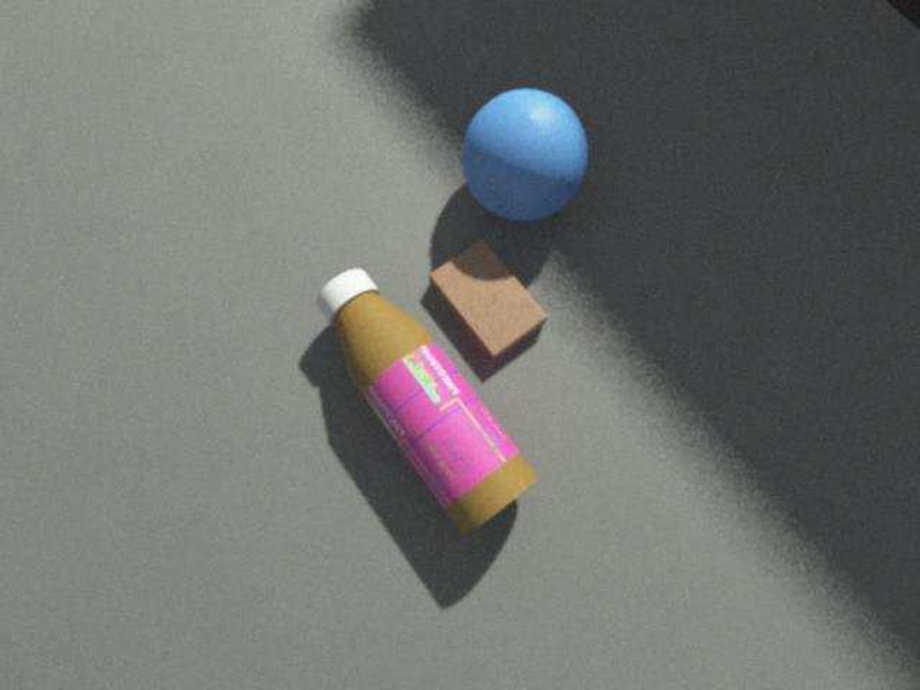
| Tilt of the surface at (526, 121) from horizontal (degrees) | 7 |
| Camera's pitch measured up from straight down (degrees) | 16 |
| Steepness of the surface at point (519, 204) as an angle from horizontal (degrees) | 80 |
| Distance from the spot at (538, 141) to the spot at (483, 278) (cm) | 8 |
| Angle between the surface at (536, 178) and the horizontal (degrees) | 51 |
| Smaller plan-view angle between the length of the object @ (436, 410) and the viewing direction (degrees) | 41 |
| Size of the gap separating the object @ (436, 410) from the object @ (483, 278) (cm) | 2 |
